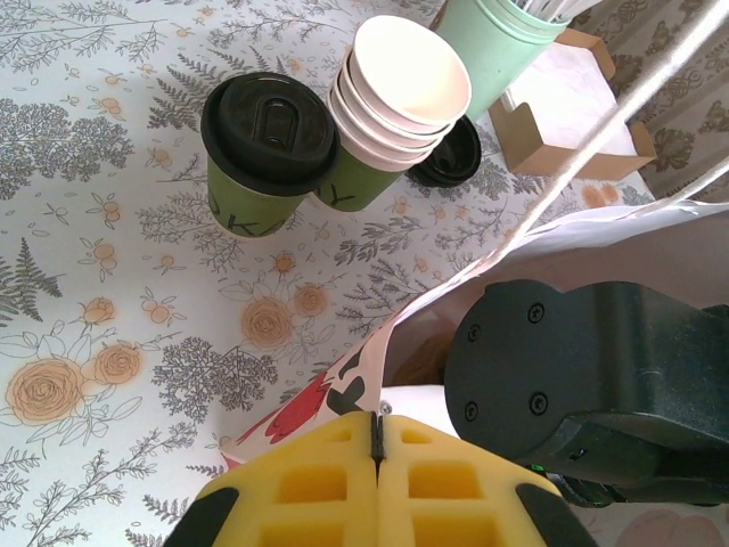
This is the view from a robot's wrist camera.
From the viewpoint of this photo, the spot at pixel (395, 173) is 34.3cm away.
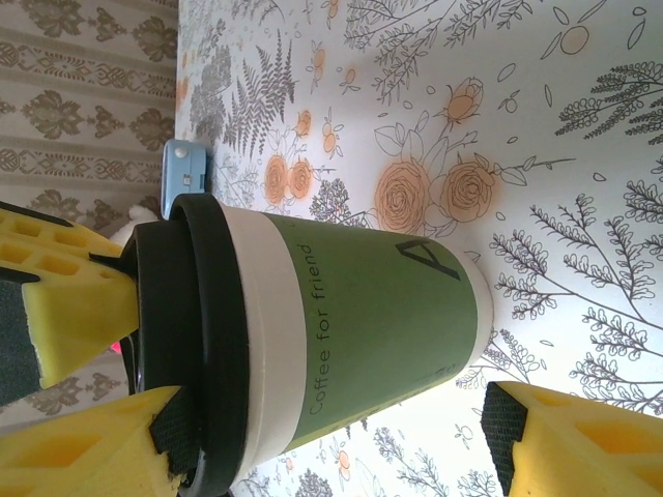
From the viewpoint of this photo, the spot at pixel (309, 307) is 10.5cm away.
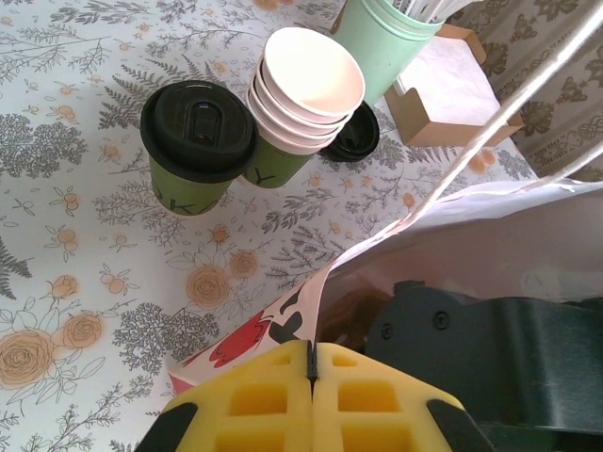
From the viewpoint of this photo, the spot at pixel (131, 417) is 28.4cm away.
